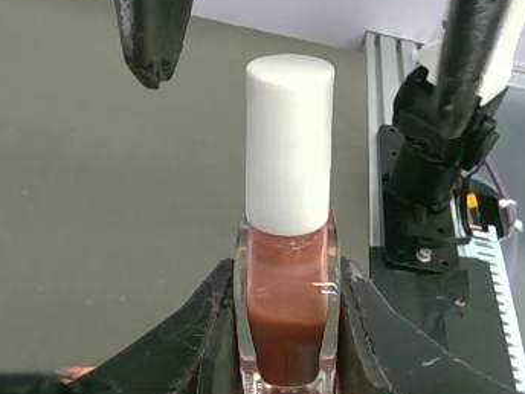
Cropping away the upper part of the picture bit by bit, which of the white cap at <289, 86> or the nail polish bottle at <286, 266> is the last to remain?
the nail polish bottle
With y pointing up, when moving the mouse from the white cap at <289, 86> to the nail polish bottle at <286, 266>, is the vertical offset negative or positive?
negative
